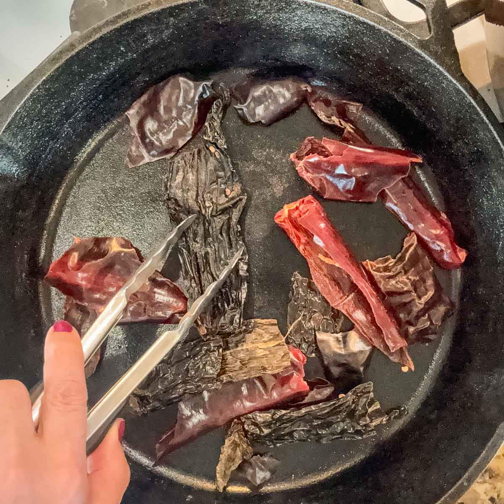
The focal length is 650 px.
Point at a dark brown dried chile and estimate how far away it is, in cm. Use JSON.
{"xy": [212, 229], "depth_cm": 38.4}
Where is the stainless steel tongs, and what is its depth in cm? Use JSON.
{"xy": [153, 352], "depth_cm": 33.3}
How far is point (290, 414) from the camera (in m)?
0.383
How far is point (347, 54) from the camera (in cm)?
37.4
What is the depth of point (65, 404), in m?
0.286
